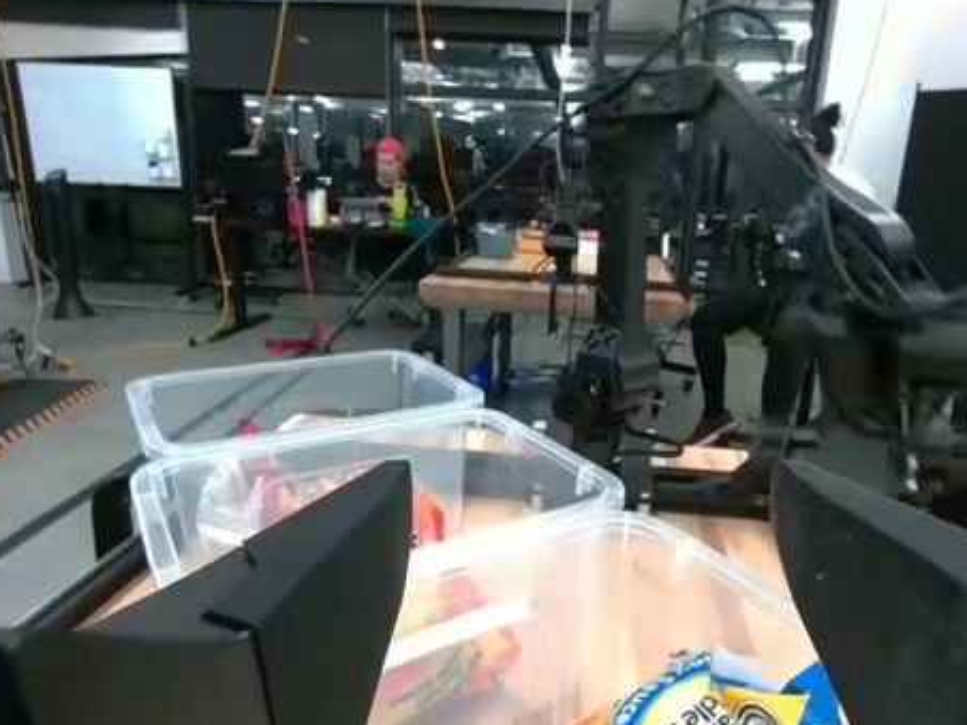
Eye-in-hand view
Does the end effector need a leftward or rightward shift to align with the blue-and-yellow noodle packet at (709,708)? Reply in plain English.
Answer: Relative to the end effector, the blue-and-yellow noodle packet at (709,708) falls on the right.
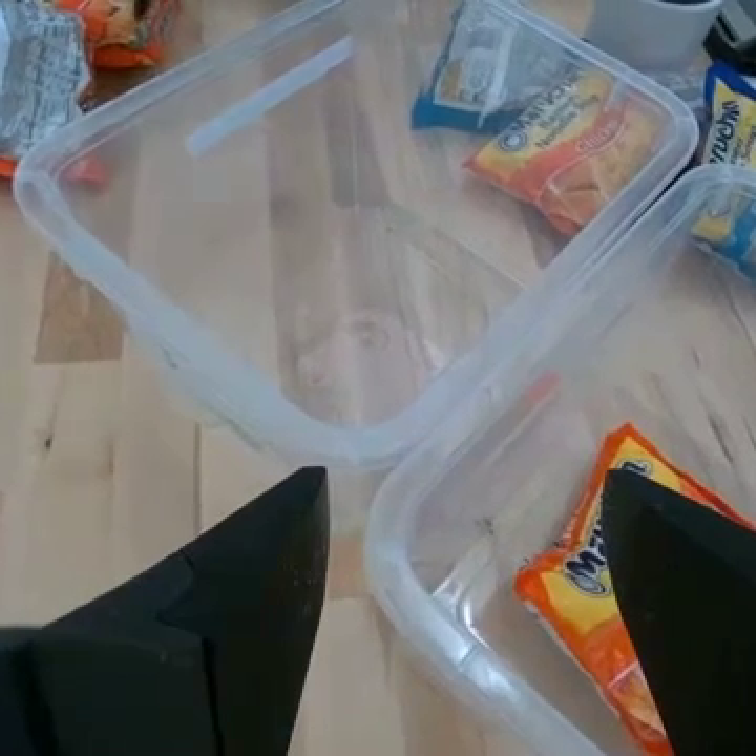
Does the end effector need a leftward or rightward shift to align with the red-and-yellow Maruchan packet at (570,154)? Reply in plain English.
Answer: Relative to the end effector, the red-and-yellow Maruchan packet at (570,154) falls on the right.
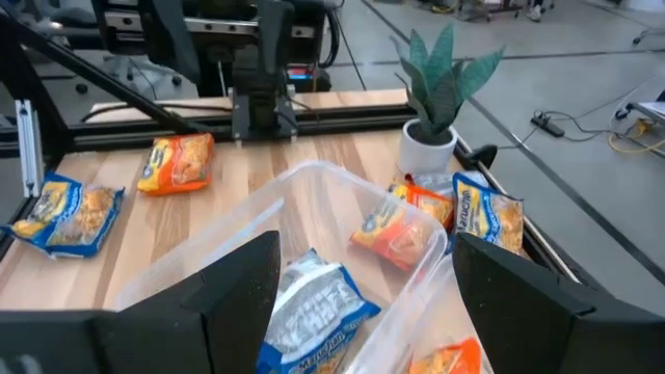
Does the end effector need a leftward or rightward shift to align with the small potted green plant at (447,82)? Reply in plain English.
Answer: Relative to the end effector, the small potted green plant at (447,82) falls on the right.
